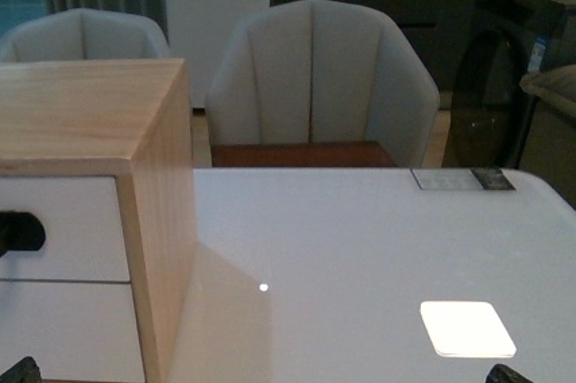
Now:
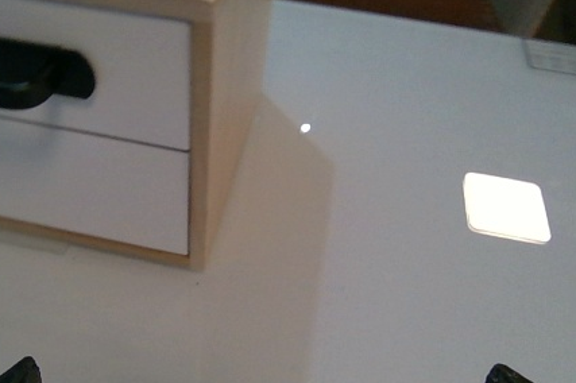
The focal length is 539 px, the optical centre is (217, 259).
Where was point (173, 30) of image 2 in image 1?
[102, 184]
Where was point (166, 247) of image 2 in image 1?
[124, 378]
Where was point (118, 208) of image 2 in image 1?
[76, 348]
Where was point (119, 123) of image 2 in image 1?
[68, 267]
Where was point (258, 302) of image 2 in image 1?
out of view
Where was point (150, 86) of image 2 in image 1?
[90, 232]
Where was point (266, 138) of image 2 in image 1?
[206, 277]
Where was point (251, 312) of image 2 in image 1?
out of view
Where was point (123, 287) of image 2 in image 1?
out of view
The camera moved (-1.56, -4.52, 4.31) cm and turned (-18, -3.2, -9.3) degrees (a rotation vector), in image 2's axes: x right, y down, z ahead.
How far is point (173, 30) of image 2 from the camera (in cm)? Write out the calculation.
Match in image 1: (102, 184)
Lens distortion: small
With the camera's turn undone = (102, 184) rotated by (18, 3.2, 9.3) degrees = (152, -18)
Shift in y = -18 - 30 = -48 px
Pixels from centre = -18 - 259 = -277 px
Depth = (focal length * move down - pixels from centre * move ahead) / shift = (539 * (-4.52) - (-277) * 4.31) / (-48) = (-2436.28 - (-1193.87)) / (-48) = -1242.41 / (-48) = 25.9 cm
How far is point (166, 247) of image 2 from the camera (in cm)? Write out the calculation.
Match in image 1: (124, 378)
Lens distortion: small
With the camera's turn undone = (124, 378) rotated by (18, 3.2, 9.3) degrees = (152, 193)
Shift in y = 193 - 247 = -54 px
Pixels from centre = 193 - 259 = -66 px
Depth = (focal length * move down - pixels from centre * move ahead) / shift = (539 * (-4.52) - (-66) * 4.31) / (-54) = (-2436.28 - (-284.46)) / (-54) = -2151.82 / (-54) = 39.8 cm
